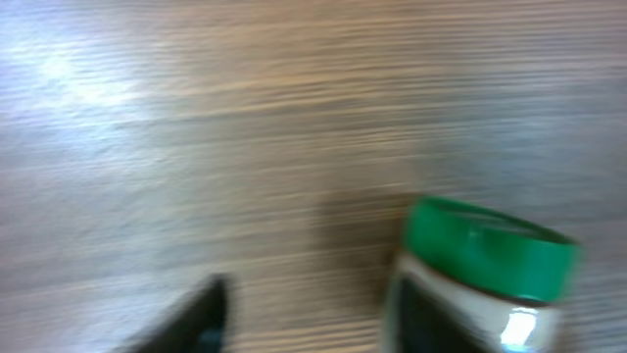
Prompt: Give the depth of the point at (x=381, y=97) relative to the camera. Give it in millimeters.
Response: About 165 millimeters

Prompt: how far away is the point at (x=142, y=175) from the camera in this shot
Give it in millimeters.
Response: About 161 millimeters

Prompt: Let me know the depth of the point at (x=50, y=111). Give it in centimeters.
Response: About 15.3 centimeters

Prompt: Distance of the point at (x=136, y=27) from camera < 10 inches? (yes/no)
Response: Yes

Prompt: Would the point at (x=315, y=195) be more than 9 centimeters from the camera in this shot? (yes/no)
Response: Yes

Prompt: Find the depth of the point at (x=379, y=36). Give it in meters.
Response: About 0.160 meters

